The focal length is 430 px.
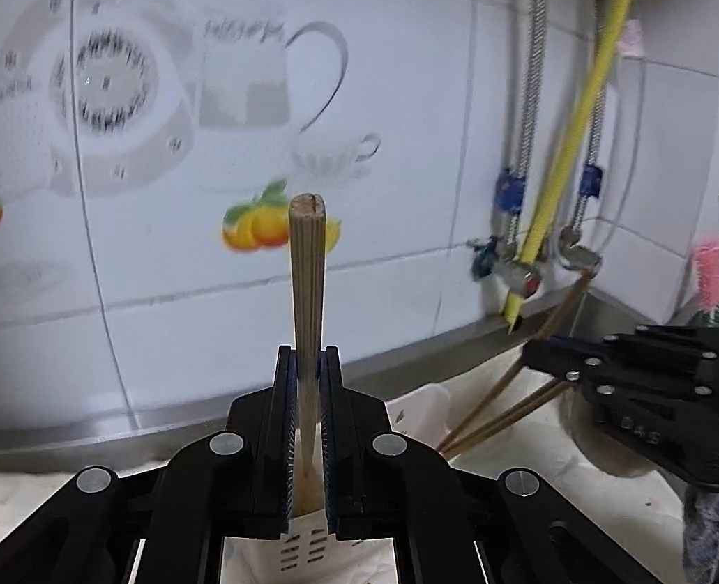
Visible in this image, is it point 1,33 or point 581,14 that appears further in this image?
point 581,14

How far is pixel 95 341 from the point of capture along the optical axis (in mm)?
290

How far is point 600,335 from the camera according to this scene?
60.7 centimetres

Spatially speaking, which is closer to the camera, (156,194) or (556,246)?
(156,194)

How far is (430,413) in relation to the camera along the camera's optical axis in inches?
14.78

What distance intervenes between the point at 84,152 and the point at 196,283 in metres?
0.132

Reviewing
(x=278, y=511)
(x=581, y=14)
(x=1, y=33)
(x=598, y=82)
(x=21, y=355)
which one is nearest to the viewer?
(x=278, y=511)

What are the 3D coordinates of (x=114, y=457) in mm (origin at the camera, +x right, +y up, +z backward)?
(-207, -151, -310)

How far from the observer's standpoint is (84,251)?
0.255 metres

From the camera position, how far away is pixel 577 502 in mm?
406

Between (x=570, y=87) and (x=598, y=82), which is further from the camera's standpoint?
(x=570, y=87)

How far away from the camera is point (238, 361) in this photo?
370mm

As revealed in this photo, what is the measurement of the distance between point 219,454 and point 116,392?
12.28 inches

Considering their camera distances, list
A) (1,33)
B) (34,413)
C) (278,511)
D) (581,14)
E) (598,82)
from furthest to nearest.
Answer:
(581,14)
(598,82)
(34,413)
(1,33)
(278,511)

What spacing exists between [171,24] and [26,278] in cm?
20.5

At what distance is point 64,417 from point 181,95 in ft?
0.952

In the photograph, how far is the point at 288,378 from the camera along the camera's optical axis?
108 mm

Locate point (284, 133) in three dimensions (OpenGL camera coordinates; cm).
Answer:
(-5.4, 11.5, -29.4)

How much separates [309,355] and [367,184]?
26.0cm

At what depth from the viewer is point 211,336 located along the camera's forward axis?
1.127 feet

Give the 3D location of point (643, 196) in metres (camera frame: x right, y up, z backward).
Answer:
(0.420, 0.125, -0.517)

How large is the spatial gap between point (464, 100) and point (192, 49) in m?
0.246

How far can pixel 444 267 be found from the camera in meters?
0.449
